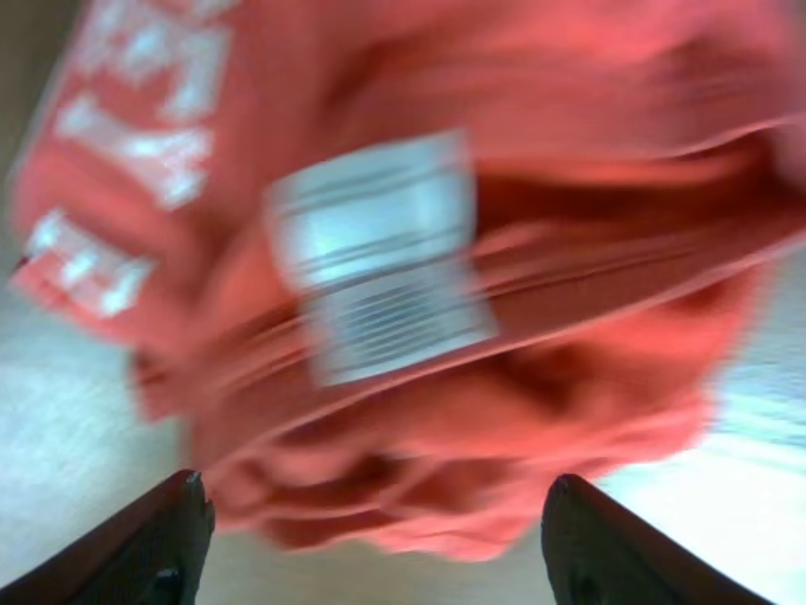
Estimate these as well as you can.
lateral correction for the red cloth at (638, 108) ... right
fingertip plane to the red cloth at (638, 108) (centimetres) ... 9.2
